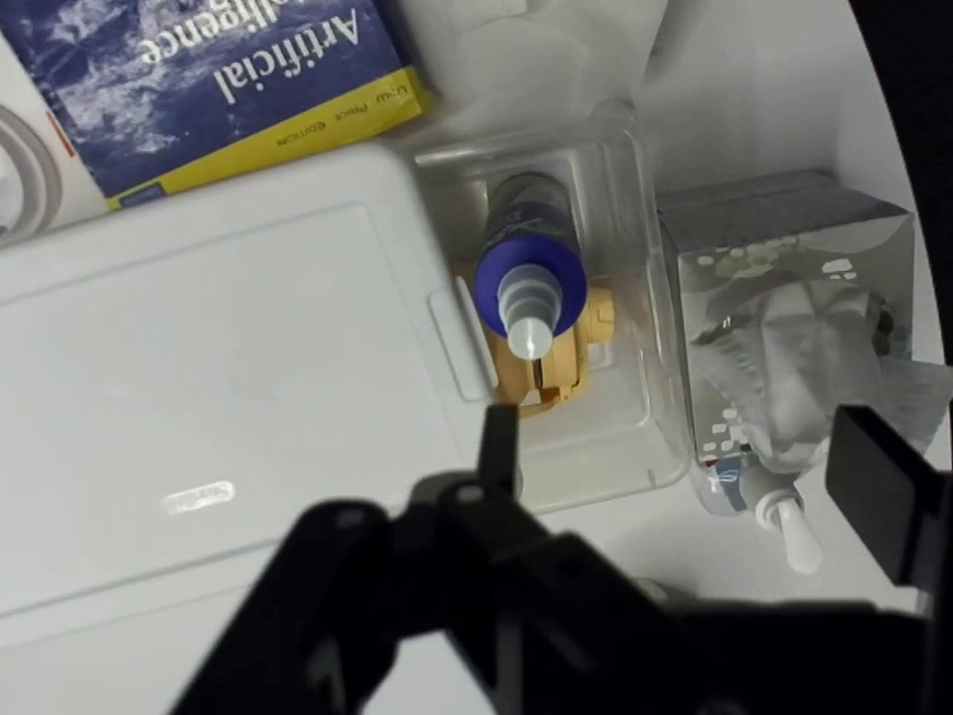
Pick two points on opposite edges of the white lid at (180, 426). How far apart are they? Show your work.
Actual size ~ 19.9 cm
Endpoints: (119, 213), (227, 588)
Size in pixels = sqrt((227 - 119)**2 + (588 - 213)**2) = 390 px
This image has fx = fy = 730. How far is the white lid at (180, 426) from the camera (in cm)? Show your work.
Distance = focal length * actual size / size in pixels = 730 * 19.9 / 390 = 37.2 cm
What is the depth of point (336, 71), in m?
0.372
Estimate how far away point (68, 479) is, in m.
0.364
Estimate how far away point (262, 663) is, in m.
0.084
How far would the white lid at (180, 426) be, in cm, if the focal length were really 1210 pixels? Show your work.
Distance = focal length * actual size / size in pixels = 1210 * 19.9 / 390 = 61.7 cm
